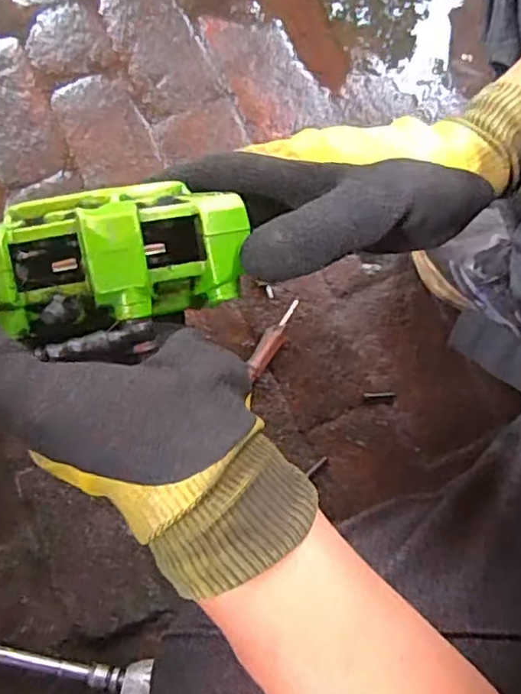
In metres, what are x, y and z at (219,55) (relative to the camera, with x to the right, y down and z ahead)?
(-0.055, -0.361, 0.723)

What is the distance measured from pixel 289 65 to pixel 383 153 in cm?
50.9

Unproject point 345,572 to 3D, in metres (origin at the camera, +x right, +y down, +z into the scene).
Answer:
(0.032, 0.089, 0.253)

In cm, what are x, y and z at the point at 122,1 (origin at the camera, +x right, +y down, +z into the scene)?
(-17.6, -43.7, 72.3)

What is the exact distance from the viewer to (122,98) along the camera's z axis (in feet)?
2.31

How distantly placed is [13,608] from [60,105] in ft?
1.86

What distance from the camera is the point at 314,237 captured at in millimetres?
271

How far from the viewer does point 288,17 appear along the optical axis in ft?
2.46

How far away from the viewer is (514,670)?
31.9cm

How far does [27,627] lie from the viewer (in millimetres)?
619

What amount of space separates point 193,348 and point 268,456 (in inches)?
2.19

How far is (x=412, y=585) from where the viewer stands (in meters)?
0.34

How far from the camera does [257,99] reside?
2.351 feet

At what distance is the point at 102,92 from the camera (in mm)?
704

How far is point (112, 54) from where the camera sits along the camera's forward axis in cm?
71.4
